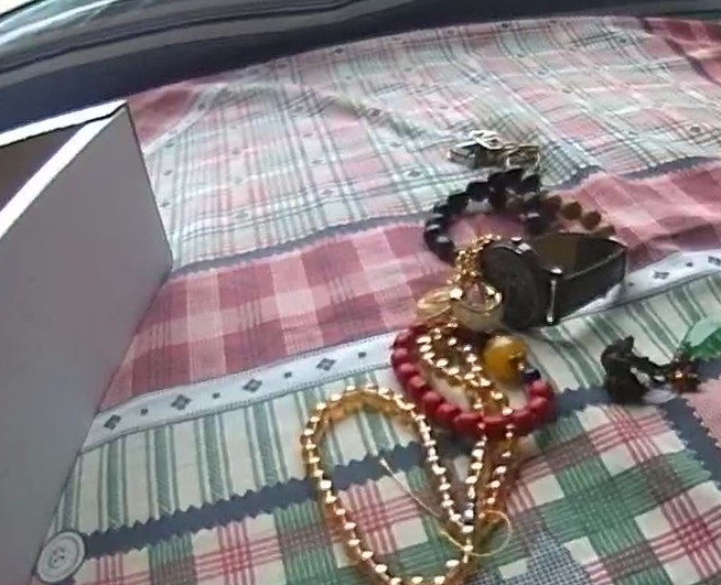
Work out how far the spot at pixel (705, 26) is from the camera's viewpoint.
Along the camera's viewing axis, the spot at pixel (705, 26) is 63.0 centimetres out.
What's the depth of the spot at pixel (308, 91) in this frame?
The spot at pixel (308, 91) lies at roughly 54.5 centimetres from the camera.
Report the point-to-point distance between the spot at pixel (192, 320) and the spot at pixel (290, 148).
The direct distance between the spot at pixel (192, 320) and the spot at pixel (290, 148) works out to 19.0 centimetres.
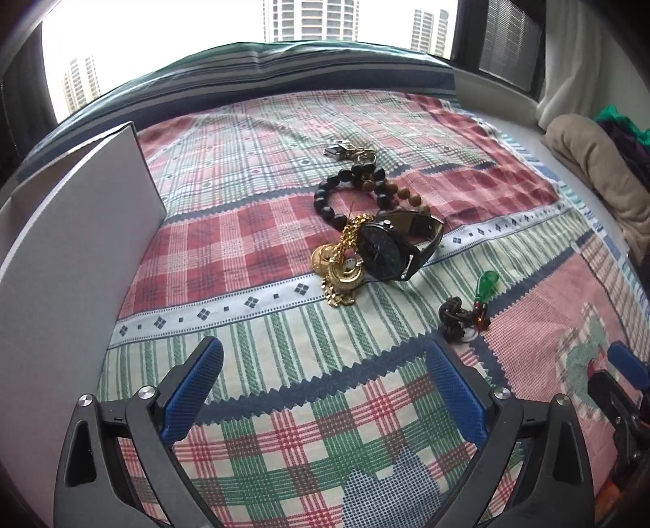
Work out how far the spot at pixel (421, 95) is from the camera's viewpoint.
Along the camera's viewing axis, the spot at pixel (421, 95) is 48.2 centimetres out.
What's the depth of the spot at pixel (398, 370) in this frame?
The spot at pixel (398, 370) lies at roughly 12.4 centimetres from the camera.
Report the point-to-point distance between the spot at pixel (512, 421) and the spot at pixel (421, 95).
The direct distance between the spot at pixel (512, 421) and the spot at pixel (421, 95) works out to 67.5 centimetres.
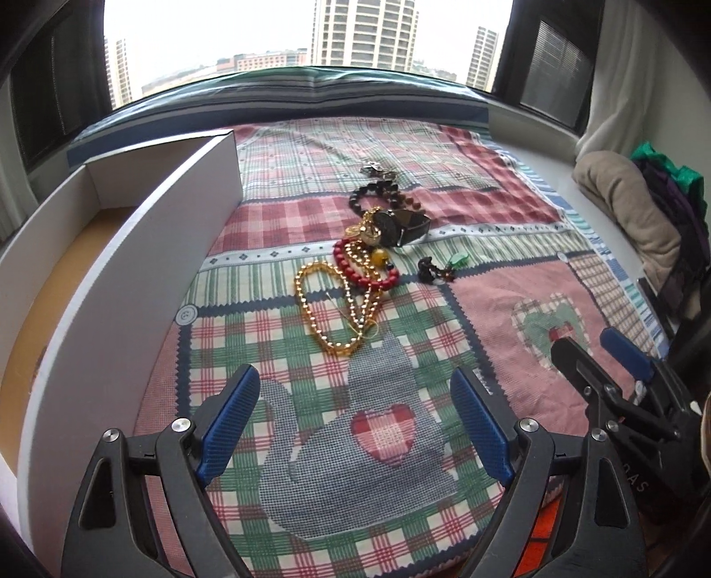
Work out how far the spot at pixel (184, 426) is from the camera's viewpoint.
Along the camera's viewing axis, the spot at pixel (184, 426) is 6.7 centimetres out.
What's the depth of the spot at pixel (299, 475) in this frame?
The spot at pixel (299, 475) lies at roughly 14.8 centimetres from the camera.
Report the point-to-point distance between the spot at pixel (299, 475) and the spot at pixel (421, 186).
The direct distance between the spot at pixel (299, 475) and the spot at pixel (421, 186) works out to 37.7 centimetres.
